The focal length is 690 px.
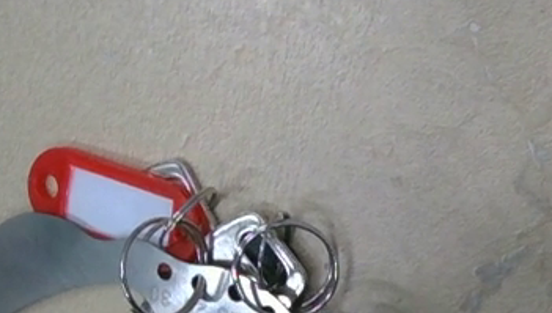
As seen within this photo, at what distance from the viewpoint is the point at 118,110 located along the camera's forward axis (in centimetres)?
17.2

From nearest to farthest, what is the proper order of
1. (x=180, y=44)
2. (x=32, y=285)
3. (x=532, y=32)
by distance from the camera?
(x=532, y=32)
(x=180, y=44)
(x=32, y=285)

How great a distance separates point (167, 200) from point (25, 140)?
4.3 cm

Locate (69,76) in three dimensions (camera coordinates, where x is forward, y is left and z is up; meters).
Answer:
(0.177, 0.048, 0.019)

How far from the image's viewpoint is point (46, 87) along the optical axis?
180mm

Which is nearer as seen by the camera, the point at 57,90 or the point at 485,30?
the point at 485,30

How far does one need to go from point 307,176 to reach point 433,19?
0.143 ft

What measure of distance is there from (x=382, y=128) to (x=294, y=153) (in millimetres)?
21

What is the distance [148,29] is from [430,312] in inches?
3.56

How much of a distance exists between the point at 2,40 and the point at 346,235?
0.098 m

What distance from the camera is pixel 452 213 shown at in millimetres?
141

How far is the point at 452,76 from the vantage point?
138mm

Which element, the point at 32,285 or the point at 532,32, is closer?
the point at 532,32

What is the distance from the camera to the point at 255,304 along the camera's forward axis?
15.7 cm

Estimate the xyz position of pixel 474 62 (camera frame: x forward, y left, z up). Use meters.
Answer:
(0.136, -0.040, 0.019)

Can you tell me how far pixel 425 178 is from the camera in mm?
142

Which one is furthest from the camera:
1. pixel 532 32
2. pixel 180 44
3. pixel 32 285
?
pixel 32 285

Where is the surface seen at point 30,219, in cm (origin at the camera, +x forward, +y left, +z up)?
(18.5, 6.1, -1.7)

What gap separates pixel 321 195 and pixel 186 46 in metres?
0.046

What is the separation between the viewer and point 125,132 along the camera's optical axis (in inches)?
6.79

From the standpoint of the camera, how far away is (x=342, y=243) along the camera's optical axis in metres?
0.152

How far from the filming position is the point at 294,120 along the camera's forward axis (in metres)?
0.153
